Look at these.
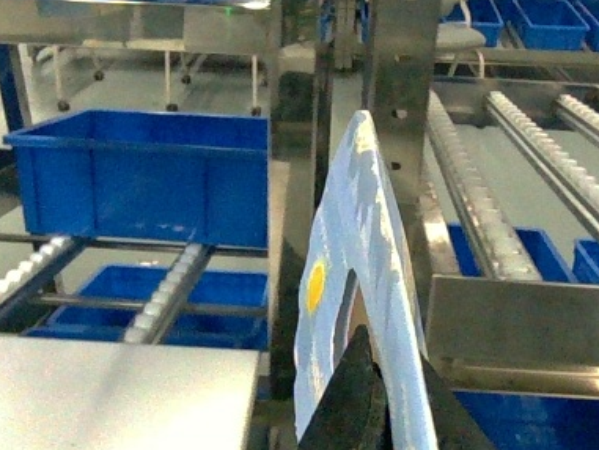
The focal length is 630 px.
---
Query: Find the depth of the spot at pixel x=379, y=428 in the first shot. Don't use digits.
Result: Three inches
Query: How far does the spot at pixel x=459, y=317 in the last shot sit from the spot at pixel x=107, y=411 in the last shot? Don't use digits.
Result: Thirteen inches
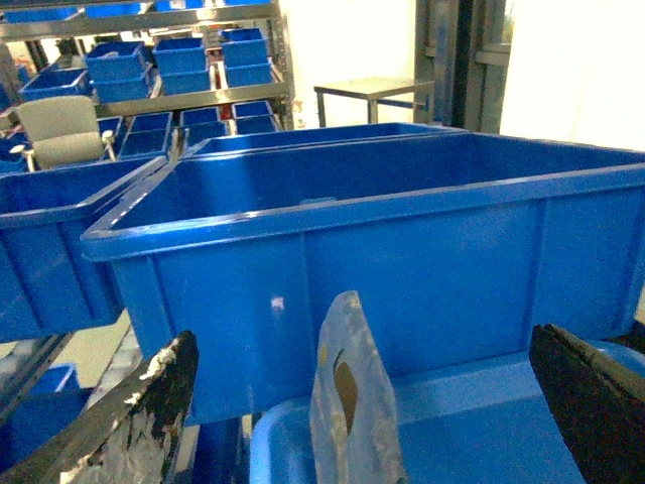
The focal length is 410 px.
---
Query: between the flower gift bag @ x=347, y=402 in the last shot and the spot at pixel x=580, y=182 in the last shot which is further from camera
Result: The spot at pixel x=580, y=182 in the last shot
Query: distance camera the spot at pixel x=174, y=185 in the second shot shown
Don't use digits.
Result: Twenty inches
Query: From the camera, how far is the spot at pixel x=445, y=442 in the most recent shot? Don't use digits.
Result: Twelve inches
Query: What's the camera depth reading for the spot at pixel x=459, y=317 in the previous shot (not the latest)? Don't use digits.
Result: Nineteen inches
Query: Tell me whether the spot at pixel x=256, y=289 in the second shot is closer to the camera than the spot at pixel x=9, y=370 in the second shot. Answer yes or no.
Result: Yes
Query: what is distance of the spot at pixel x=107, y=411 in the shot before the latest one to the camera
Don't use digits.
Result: Twenty-two inches
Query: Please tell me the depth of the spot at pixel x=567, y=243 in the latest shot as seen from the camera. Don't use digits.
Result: Thirteen inches
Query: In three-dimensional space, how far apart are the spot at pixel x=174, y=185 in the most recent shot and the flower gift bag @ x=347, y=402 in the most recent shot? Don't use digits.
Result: Seventeen inches
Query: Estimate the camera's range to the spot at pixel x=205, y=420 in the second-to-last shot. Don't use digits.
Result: Twenty-two inches
